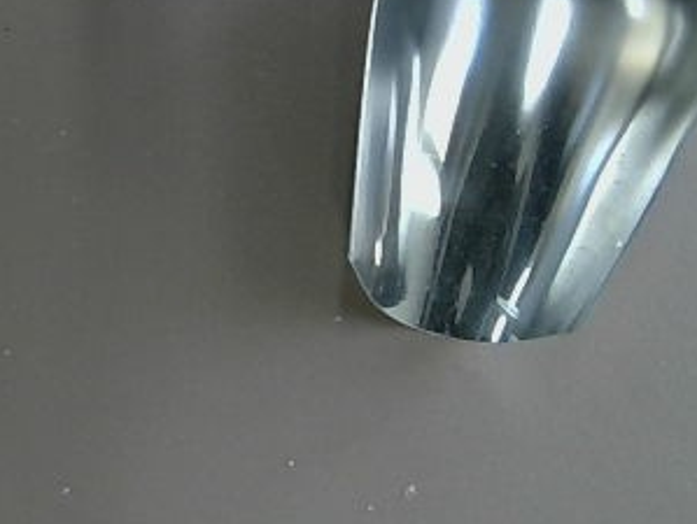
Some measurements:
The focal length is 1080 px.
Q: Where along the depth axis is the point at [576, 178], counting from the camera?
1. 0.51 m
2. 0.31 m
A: 2.
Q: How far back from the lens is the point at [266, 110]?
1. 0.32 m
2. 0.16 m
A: 1.
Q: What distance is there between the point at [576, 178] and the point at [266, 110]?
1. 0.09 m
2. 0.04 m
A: 1.
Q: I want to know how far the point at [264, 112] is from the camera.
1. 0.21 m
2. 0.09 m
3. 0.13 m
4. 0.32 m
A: 4.
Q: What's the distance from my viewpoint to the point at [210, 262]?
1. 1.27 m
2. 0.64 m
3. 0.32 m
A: 3.
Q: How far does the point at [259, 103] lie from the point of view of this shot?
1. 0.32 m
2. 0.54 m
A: 1.
